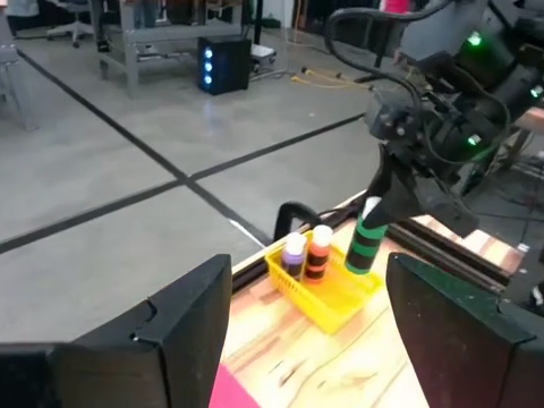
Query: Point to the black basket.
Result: I'd need a view that shows the black basket, and this one doesn't.
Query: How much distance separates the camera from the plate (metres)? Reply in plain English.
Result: There isn't a plate in this view.
